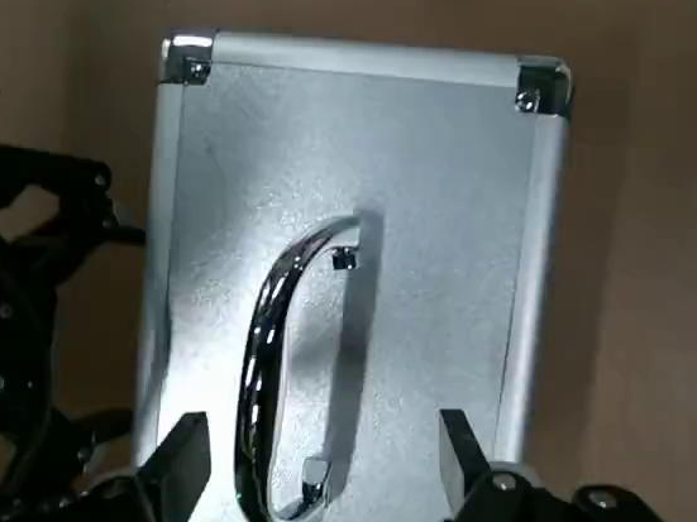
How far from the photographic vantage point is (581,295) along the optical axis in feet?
1.085

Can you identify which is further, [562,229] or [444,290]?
[562,229]

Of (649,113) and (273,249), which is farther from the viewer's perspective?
(649,113)

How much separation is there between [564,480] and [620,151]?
0.231m

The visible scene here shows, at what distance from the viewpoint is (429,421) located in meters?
0.195

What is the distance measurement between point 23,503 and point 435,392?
0.450 feet

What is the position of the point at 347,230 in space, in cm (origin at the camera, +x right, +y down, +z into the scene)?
(0.0, -1.2, 18.6)

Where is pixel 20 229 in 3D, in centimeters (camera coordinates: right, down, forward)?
(-23.6, -2.3, 35.3)

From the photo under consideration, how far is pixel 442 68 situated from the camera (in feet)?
0.591

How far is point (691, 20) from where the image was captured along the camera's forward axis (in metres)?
0.311

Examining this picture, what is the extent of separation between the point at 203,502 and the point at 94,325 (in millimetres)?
204

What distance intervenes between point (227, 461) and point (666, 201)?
12.32 inches

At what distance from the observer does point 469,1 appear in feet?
1.051

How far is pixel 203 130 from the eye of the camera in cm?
18.9

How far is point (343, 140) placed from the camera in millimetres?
187

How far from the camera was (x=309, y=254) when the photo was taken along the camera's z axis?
0.177 meters

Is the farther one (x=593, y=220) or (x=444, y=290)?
(x=593, y=220)

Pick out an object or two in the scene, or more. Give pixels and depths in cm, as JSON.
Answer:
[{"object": "handle", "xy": [280, 363], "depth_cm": 16.6}, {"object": "box", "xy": [353, 199], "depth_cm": 18.9}]
